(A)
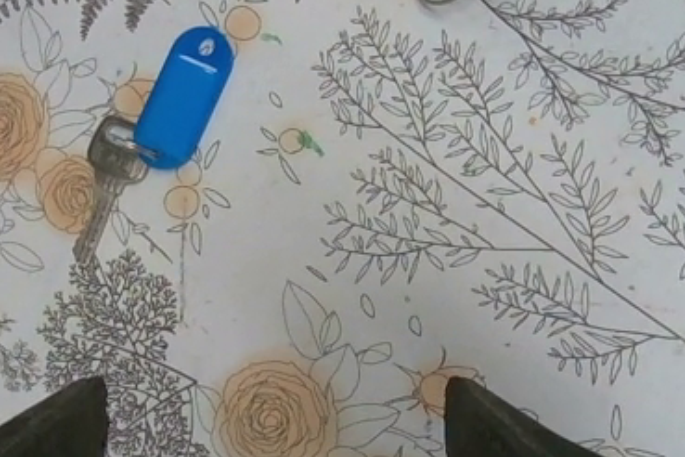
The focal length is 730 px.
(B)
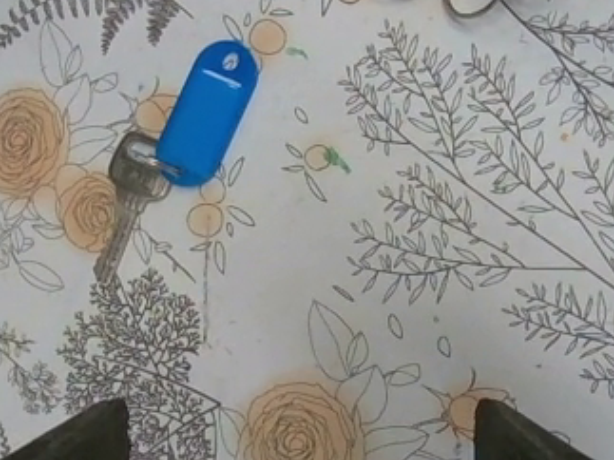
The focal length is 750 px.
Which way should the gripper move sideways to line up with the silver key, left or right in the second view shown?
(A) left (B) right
(A) left
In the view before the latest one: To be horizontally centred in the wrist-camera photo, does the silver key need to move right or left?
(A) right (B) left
(A) right
